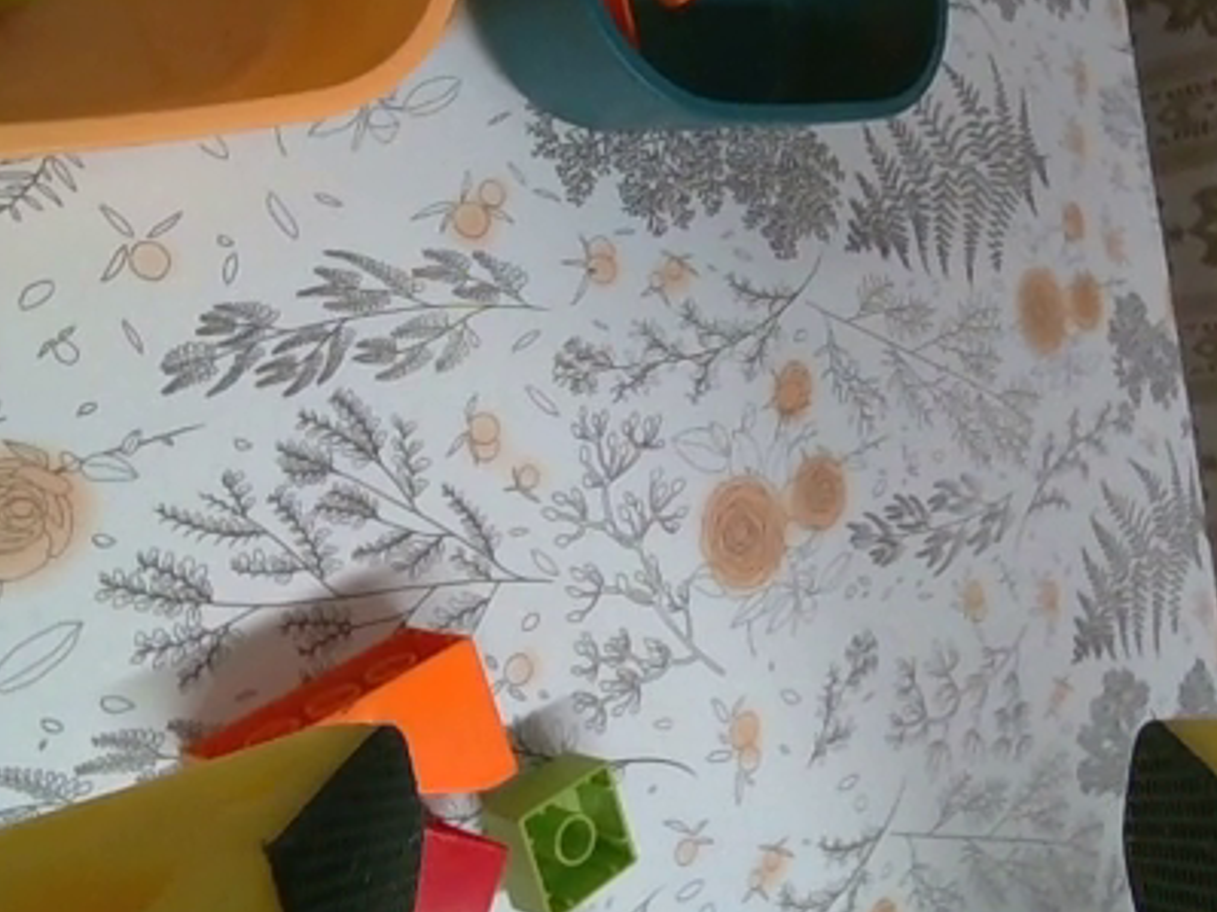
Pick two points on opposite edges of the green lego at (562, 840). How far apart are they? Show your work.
Real size ≈ 3.8 cm
Opposite edges: (534, 766), (585, 900)
Apparent size = √((585 - 534)² + (900 - 766)²) = 143 px
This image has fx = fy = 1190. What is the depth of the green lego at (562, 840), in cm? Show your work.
Distance from the camera = focal length · real size / apparent size = 1190 · 3.8 / 143 = 31.6 cm
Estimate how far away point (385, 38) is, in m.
0.27
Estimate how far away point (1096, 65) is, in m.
0.61
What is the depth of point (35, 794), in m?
0.25
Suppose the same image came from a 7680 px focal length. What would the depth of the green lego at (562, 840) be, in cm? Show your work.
Distance from the camera = focal length · real size / apparent size = 7680 · 3.8 / 143 = 204.1 cm
